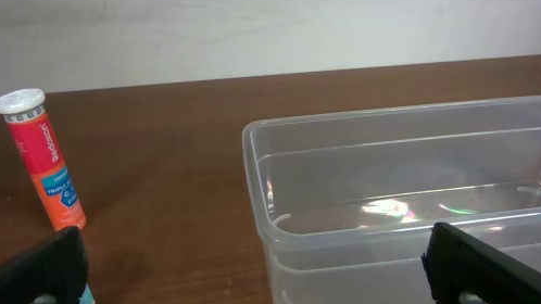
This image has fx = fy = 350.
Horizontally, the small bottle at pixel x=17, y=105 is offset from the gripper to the left.
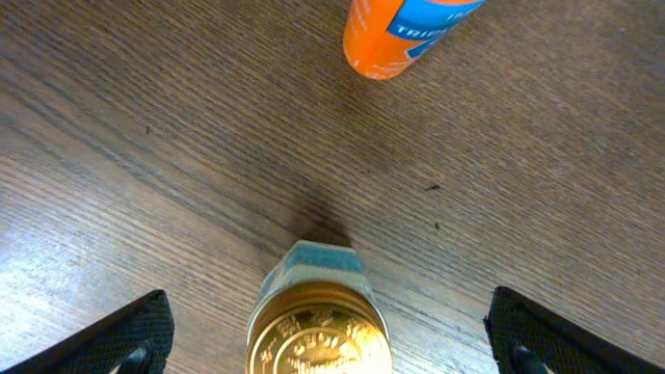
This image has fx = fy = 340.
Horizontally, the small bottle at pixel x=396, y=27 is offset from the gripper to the right.
